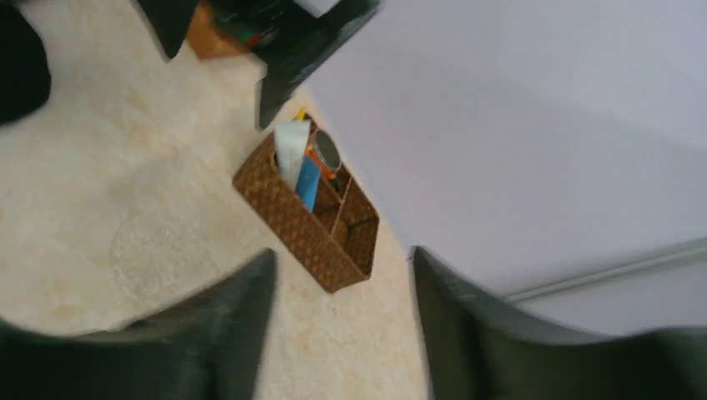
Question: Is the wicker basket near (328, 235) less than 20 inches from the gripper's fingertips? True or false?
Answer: true

